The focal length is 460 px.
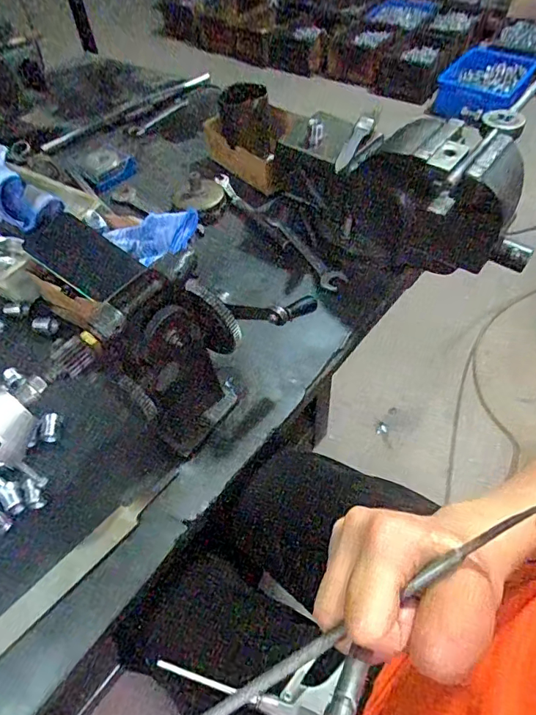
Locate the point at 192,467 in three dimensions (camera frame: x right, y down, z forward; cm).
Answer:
(-7.1, 10.4, 43.1)

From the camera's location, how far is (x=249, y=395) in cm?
47.9

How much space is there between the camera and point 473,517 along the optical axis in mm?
259

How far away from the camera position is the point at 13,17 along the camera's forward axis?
0.787 metres

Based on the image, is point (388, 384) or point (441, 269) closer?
point (441, 269)

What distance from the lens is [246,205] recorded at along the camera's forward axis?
26.35 inches

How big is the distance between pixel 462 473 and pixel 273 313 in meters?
0.816

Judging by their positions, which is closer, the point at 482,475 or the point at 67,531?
the point at 67,531

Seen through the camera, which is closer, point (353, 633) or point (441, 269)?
point (353, 633)

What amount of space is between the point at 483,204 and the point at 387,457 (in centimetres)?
69.1

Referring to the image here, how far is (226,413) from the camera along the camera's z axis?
0.463 metres

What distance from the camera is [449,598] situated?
0.197 m

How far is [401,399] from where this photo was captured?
1.159 meters

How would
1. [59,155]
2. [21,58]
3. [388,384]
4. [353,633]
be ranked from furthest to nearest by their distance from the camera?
1. [388,384]
2. [21,58]
3. [59,155]
4. [353,633]

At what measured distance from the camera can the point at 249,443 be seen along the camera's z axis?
1.479 feet

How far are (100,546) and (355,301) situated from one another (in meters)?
0.382

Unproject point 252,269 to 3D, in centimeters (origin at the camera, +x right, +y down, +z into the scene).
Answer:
(-2.0, -11.7, 60.7)

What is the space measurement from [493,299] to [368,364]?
1.612 feet

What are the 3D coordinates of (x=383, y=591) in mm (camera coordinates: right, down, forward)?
(50, 101, 198)

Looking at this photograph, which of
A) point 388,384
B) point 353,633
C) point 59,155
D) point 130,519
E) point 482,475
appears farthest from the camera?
point 388,384

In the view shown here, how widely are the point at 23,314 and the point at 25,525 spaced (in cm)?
26.8

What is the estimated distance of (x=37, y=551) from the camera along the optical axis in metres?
0.397

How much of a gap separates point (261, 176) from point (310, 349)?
11.58 inches
